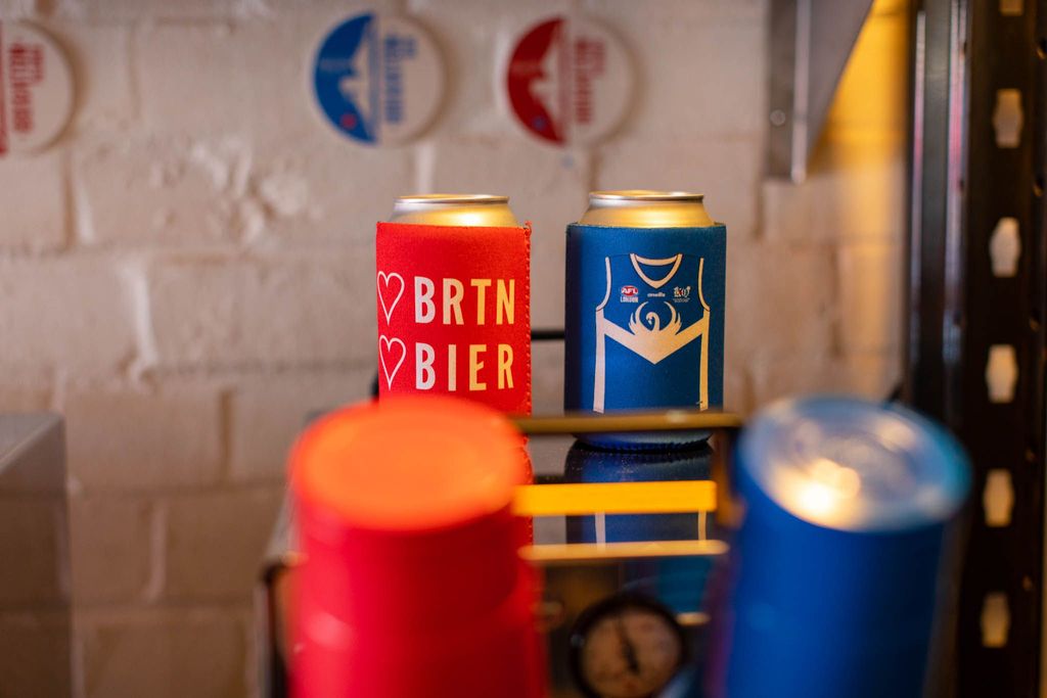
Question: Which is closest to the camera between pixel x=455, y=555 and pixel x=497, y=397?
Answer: Pixel x=455, y=555.

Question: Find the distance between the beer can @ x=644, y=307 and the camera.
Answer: 78.4 centimetres.

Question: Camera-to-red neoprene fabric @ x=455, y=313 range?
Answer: 75.2 centimetres.

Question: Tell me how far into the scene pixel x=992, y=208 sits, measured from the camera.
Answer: 83.9 centimetres.

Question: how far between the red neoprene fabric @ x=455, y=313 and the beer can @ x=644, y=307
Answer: 9.4 centimetres.

